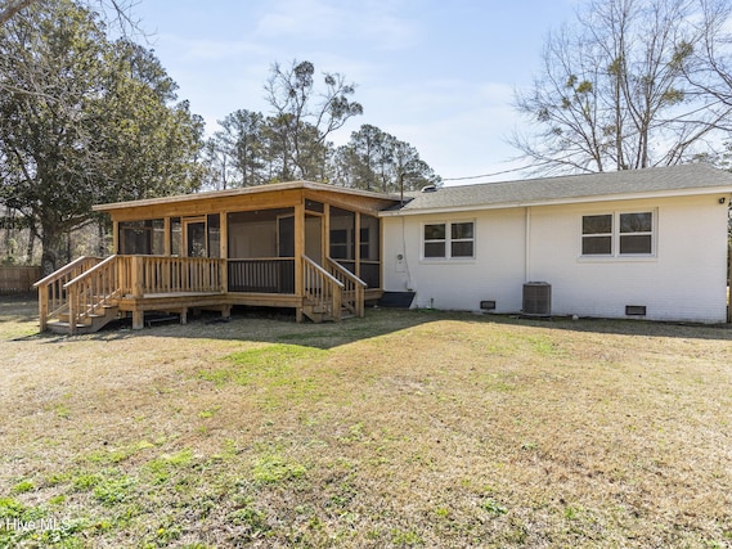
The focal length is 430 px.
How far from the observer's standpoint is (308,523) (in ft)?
7.02

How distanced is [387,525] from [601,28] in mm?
24639

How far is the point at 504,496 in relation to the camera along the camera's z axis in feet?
7.66

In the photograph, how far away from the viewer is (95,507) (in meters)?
2.28

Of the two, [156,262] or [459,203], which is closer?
[156,262]

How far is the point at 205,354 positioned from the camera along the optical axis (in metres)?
5.94

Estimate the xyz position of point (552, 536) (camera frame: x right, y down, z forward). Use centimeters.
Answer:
(86, 122, 200)

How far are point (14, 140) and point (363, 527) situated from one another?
20165 millimetres

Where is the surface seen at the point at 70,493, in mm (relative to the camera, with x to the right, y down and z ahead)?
(-1651, 1220, 2416)

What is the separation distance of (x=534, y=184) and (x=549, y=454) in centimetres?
1014

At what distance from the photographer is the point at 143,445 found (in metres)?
3.04

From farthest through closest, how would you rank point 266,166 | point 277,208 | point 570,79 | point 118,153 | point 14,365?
point 266,166 → point 570,79 → point 118,153 → point 277,208 → point 14,365

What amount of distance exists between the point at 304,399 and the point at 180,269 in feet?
22.1

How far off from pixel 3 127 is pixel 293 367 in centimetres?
1757

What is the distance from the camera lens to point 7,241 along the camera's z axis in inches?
1057

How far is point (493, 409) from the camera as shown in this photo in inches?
144

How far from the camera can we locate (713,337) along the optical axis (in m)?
7.14

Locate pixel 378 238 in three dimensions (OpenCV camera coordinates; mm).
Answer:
(368, -1034, 12421)

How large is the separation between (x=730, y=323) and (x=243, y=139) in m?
29.7

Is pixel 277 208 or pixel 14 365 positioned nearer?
pixel 14 365

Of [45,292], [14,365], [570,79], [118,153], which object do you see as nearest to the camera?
[14,365]

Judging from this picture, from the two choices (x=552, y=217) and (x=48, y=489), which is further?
(x=552, y=217)

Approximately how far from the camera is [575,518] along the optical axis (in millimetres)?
2139
